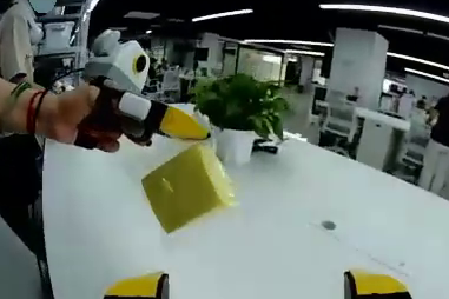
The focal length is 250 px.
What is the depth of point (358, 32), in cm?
478.1
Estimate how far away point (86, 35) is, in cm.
157.6
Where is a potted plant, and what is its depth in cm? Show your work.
Position in the image: (245, 106)
Edge pixels: (213, 125), (279, 96)
Apparent span = √((279 - 213)² + (125 - 96)²) = 72 px
Real span ≈ 24.8 cm
Depth = focal length · real span / apparent span = 250 · 24.8 / 72 = 86.1 cm
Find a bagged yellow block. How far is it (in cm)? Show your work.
Position in the image: (190, 185)
Edge pixels: (172, 158), (201, 215)
Apparent span = √((201 - 172)² + (215 - 158)²) = 64 px
Real span ≈ 6.7 cm
Depth = focal length · real span / apparent span = 250 · 6.7 / 64 = 26.2 cm
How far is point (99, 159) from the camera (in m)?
0.790
